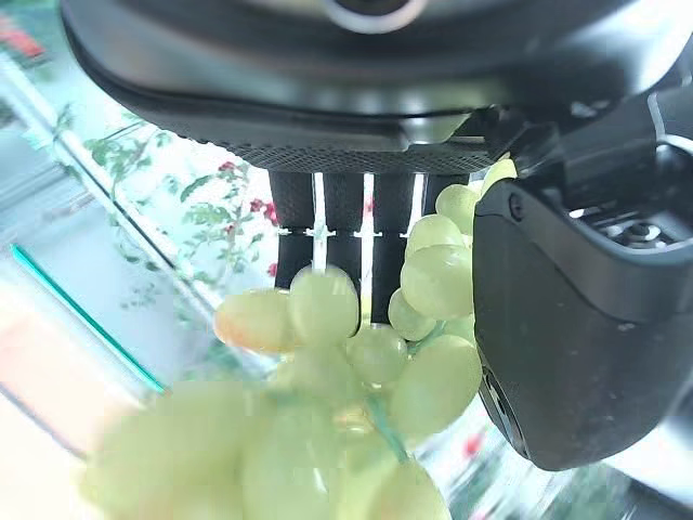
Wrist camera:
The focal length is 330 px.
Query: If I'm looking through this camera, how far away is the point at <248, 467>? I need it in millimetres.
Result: 68mm
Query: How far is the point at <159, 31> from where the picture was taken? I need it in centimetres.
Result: 4.7cm
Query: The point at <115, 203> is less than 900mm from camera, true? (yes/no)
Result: yes
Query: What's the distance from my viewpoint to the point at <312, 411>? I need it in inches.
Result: 3.1in
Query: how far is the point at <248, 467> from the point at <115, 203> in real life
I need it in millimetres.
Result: 739mm
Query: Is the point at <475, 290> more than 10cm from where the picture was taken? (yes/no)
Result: no
